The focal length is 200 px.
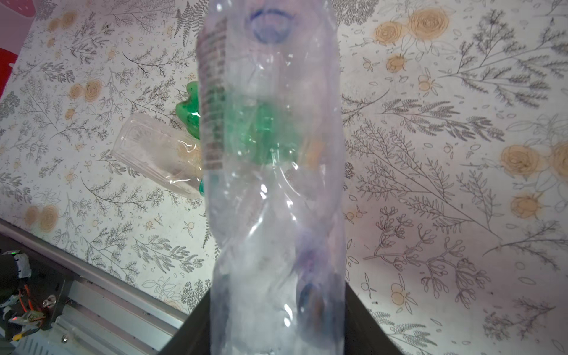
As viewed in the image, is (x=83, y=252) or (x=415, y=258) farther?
(x=83, y=252)

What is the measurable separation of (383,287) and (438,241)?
0.214ft

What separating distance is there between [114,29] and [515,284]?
0.619 metres

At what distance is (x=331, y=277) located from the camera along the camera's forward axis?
3.32 inches

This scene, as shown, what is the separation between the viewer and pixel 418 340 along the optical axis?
0.582 ft

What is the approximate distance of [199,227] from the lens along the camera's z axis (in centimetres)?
24.7

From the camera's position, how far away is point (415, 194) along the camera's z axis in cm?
19.7

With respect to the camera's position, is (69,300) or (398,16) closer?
(398,16)

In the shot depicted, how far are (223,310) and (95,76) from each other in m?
0.449

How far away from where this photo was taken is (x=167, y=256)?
25.1 centimetres

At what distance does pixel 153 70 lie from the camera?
0.311m

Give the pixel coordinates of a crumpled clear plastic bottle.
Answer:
[273, 184]

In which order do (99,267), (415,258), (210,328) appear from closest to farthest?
(210,328) < (415,258) < (99,267)

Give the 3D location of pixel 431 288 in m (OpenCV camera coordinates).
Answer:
(0.138, 0.099, 0.182)

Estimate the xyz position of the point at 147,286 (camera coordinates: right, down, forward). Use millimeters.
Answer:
(-168, 134, 251)

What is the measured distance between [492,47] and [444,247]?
19.7 centimetres

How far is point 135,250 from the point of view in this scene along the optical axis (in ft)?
0.866

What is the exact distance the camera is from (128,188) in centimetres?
28.4
